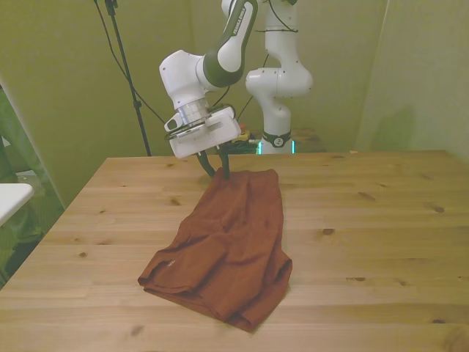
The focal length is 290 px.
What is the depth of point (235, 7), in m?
0.694
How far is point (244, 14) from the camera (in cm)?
69.9
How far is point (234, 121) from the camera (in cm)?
73.8
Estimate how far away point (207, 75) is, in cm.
67.8
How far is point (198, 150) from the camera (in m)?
0.797
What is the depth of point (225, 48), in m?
0.660
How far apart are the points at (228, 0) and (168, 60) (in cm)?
22.8
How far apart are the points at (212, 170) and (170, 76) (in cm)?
27.1
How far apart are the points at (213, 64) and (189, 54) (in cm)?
11.6
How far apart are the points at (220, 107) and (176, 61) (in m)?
0.152
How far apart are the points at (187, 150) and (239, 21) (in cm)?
34.7
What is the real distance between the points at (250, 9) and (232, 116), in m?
0.263
